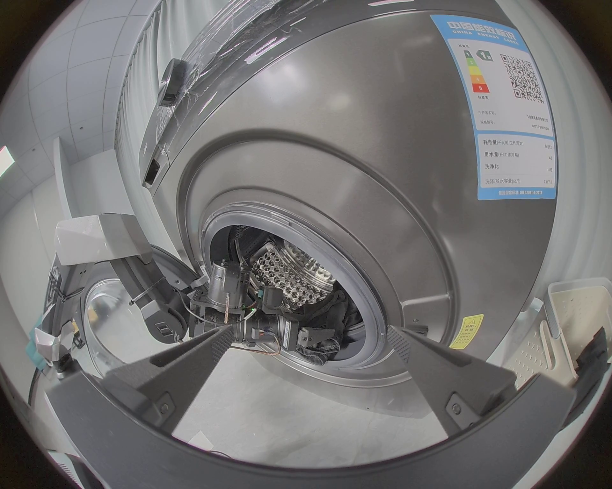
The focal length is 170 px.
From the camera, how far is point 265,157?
12.3cm

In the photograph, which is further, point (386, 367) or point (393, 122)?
point (386, 367)

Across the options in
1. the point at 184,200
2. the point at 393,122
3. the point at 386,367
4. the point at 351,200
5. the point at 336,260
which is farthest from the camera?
the point at 184,200

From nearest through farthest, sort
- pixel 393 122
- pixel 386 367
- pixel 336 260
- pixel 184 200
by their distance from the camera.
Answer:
pixel 393 122, pixel 336 260, pixel 386 367, pixel 184 200

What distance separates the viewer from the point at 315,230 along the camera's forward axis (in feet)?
0.461

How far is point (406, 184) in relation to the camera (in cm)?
8.5

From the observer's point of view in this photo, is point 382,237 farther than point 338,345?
No

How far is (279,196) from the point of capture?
0.464ft

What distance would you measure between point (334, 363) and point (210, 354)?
25.7cm

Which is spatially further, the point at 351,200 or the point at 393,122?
the point at 351,200

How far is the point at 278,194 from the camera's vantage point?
14.0 centimetres

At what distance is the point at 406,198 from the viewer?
8.9 cm

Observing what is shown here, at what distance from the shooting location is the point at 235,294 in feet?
0.711

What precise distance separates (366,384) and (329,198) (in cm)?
33.3

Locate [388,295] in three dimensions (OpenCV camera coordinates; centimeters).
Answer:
(7.5, 4.7, 13.8)

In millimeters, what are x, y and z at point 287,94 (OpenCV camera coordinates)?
(-12, -98, 84)

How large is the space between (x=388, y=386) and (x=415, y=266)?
25.4 cm

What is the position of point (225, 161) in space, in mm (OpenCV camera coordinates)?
(-80, -83, 145)

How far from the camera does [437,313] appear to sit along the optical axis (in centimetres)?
11.6

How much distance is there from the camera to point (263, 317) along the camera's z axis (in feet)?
0.787

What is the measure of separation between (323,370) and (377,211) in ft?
1.106

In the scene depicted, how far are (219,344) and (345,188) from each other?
126 millimetres

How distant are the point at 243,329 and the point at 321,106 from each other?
0.273 meters
